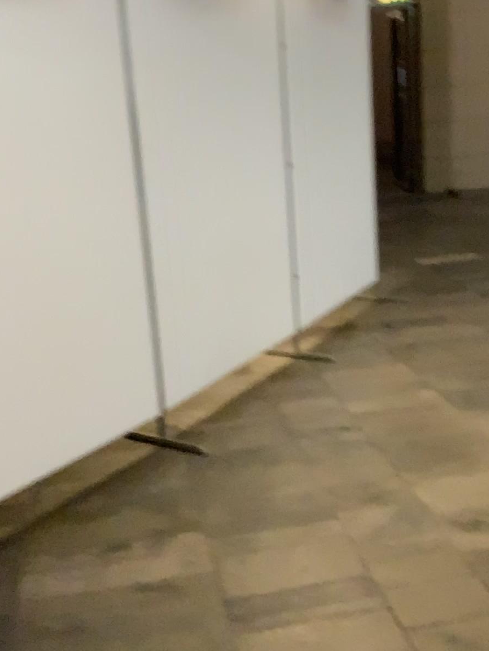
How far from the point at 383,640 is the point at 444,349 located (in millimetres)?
2431

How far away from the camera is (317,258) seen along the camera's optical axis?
495 centimetres

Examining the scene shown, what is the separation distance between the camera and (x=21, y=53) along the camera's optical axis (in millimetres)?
2956

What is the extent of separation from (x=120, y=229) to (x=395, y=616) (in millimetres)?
1768

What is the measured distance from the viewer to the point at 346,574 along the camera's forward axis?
8.96ft

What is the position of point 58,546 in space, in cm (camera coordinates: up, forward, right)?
(-74, 304, -63)

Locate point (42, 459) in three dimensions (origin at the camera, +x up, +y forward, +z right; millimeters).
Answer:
(-486, 3247, -734)

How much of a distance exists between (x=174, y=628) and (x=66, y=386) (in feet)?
3.60

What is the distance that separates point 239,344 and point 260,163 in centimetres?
90

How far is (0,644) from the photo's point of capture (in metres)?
2.54

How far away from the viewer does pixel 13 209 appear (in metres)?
3.01

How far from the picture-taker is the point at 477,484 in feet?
10.5

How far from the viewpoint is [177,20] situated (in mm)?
3650

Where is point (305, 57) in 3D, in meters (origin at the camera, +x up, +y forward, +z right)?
(1.44, 4.65, 0.33)

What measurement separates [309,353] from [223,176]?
1208 mm

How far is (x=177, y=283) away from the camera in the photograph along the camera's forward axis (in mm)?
3795

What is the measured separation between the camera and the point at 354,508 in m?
3.12
